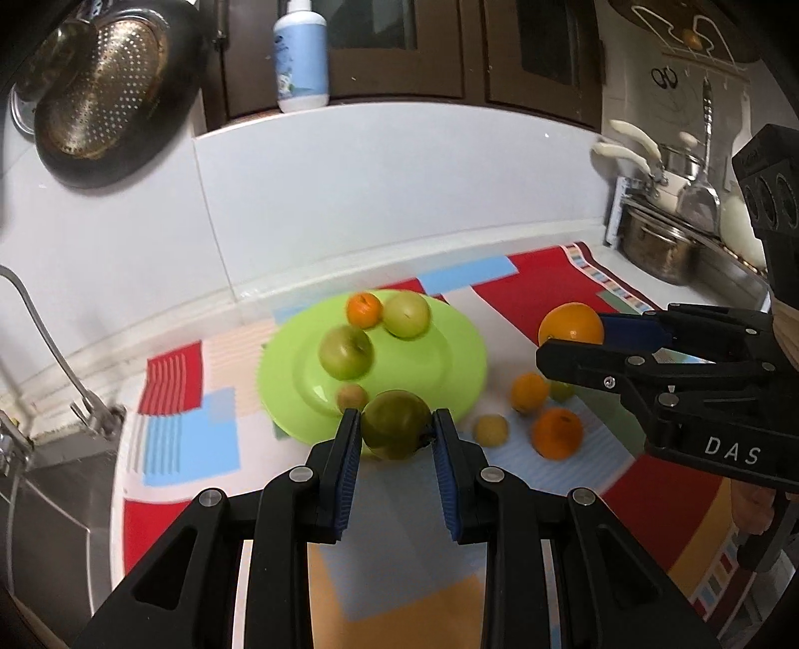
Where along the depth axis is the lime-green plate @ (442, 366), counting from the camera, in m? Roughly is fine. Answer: around 0.29m
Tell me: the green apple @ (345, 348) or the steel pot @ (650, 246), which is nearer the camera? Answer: the green apple
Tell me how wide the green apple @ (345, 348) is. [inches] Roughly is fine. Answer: around 2in
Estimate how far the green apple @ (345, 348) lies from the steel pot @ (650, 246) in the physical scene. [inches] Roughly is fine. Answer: around 23in
